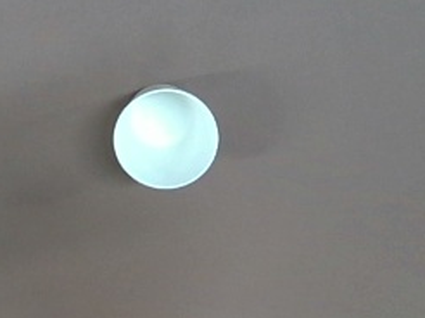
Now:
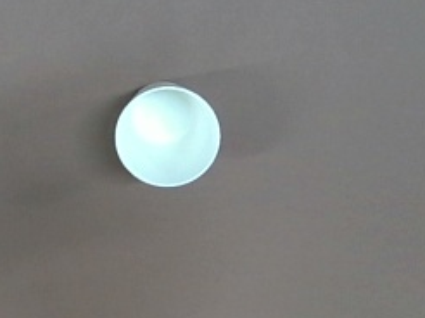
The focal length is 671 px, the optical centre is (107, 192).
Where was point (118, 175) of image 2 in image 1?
[116, 177]
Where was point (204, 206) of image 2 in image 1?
[202, 208]
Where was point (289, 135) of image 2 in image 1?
[287, 138]
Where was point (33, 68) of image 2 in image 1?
[32, 70]
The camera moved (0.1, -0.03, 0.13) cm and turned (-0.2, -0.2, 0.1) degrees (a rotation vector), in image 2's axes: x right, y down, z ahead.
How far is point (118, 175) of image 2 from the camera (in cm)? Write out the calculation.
In image 1: (116, 177)
Lens distortion: small
Corrected for the turn = (116, 177) rotated by (0.2, 0.2, -0.1) degrees = (118, 175)
Parallax in x = 118 - 118 = 0 px, too small to triangulate
Estimated depth ≈ 58.9 cm
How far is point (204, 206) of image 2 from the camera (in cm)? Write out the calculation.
In image 1: (202, 208)
Lens distortion: small
Corrected for the turn = (202, 208) rotated by (0.2, 0.2, -0.1) degrees = (204, 205)
Parallax in y = 205 - 206 = -1 px, too small to triangulate
Estimated depth ≈ 59.5 cm
